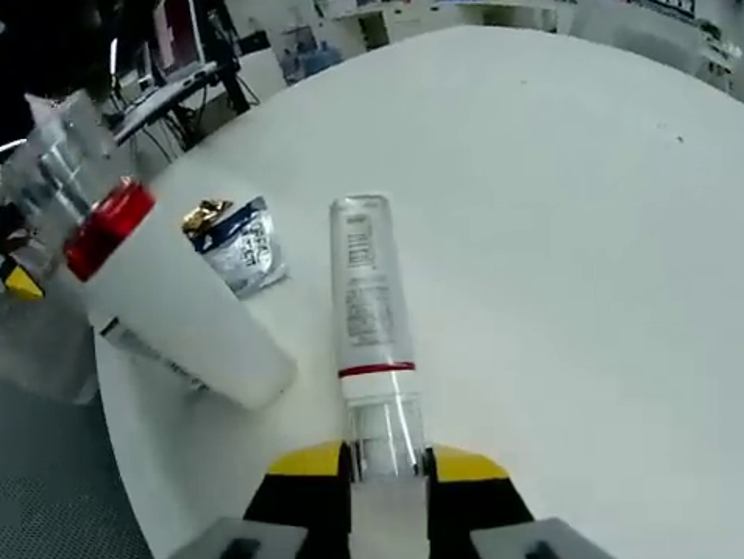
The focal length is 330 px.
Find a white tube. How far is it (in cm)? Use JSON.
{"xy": [375, 356], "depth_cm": 10.9}
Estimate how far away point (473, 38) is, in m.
0.59
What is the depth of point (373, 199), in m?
0.14
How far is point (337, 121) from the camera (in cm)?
37.1
